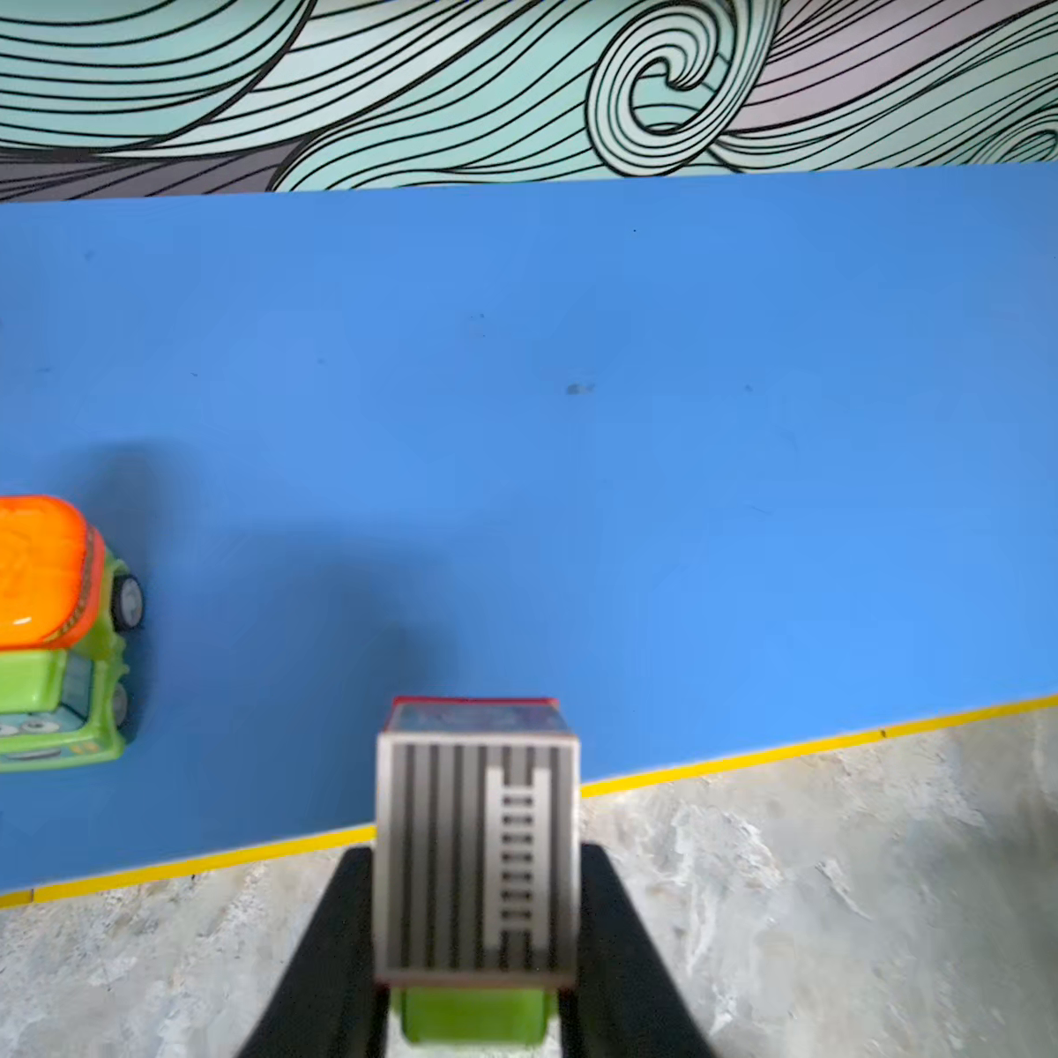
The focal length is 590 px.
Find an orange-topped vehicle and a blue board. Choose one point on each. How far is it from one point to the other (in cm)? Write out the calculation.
Orange-topped vehicle: at (33, 592), depth: about 11.5 cm
Blue board: at (744, 460), depth: about 18.1 cm
Gap in the image plane: about 17.1 cm
Depth gap = 18.1 - 11.5 = 6.6 cm
Total distance = sqrt(gap in the image plane^2 + depth gap^2) = sqrt(17.1^2 + 6.6^2) = 18.3 cm
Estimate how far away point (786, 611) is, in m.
0.16
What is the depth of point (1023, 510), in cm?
18.2
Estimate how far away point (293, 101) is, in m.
0.34
